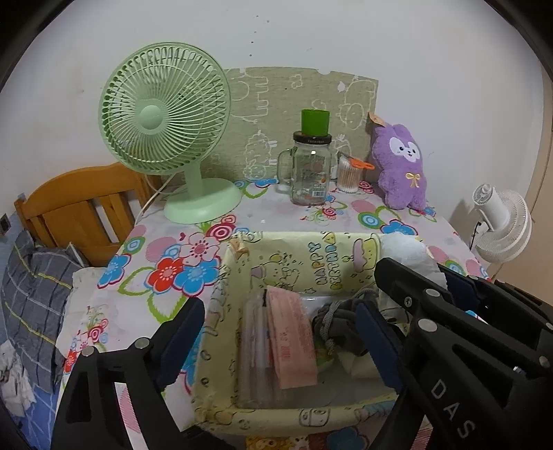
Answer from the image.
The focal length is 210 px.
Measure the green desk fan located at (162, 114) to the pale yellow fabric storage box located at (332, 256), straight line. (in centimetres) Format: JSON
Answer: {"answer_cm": 27.0}
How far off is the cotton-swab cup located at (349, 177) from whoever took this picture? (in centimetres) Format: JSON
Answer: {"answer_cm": 44.5}
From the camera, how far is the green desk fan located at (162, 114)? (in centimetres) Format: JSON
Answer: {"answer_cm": 21.1}
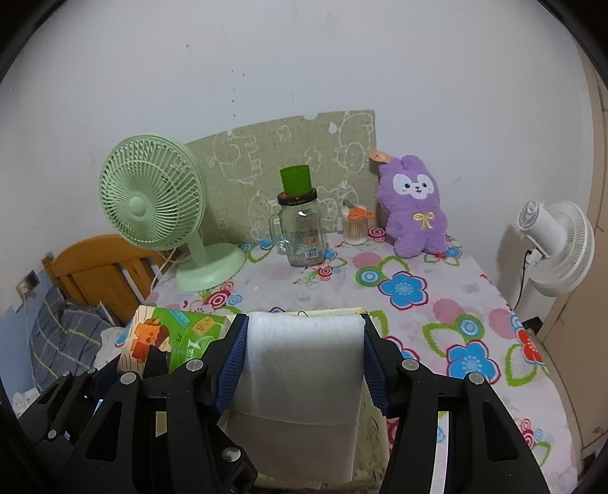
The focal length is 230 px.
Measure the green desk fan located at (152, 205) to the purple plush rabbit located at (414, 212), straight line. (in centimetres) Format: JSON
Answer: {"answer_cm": 45.2}
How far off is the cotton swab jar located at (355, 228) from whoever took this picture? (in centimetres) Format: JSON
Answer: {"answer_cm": 47.2}
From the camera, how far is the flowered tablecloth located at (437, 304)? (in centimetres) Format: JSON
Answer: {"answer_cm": 30.9}
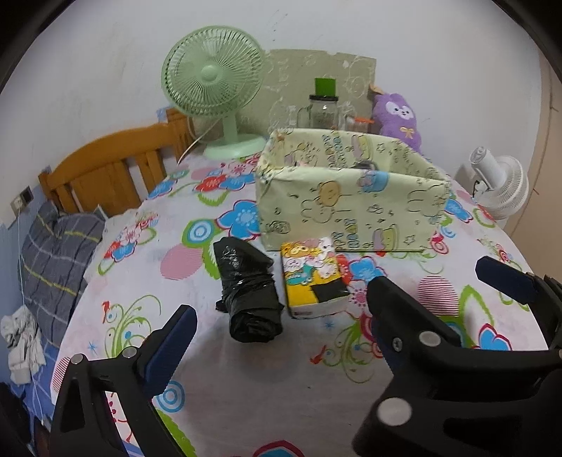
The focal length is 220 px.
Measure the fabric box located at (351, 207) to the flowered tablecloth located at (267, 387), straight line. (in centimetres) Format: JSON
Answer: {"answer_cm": 16.4}
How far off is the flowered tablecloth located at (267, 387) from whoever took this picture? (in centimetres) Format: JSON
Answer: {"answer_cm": 13.4}
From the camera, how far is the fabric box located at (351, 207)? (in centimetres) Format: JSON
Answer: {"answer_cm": 18.6}
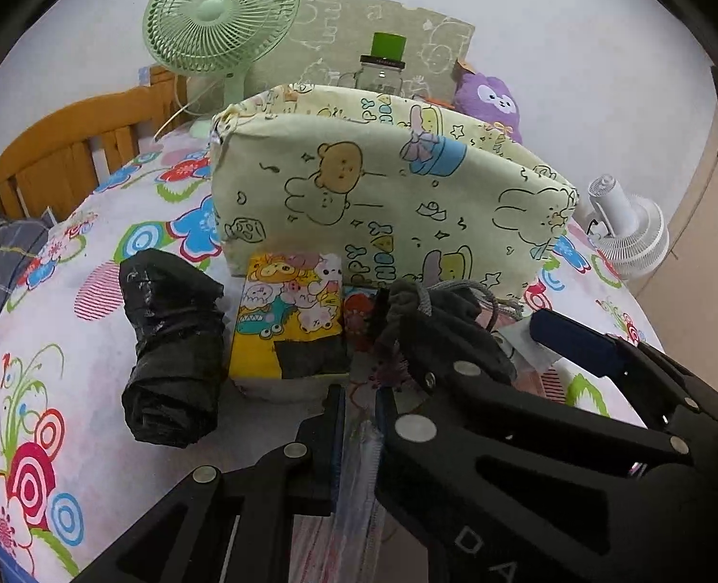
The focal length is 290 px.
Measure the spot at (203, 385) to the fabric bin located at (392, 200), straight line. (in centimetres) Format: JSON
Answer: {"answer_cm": 11.2}
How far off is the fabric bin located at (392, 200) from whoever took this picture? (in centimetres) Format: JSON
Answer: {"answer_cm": 13.1}
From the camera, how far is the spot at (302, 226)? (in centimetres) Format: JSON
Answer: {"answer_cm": 13.9}
